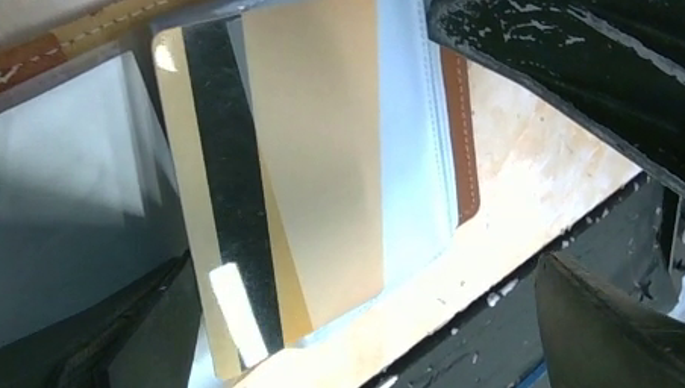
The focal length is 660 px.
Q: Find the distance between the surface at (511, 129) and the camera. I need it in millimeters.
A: Looks like 224 millimeters.
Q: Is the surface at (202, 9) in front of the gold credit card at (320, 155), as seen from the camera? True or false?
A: True.
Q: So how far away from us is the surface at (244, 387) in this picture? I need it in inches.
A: About 7.4 inches.
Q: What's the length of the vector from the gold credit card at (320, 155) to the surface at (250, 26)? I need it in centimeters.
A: Somewhere around 3.6 centimeters.
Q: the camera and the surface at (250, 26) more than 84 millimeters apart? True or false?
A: True.
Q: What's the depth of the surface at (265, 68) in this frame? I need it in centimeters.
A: Approximately 13.8 centimeters.
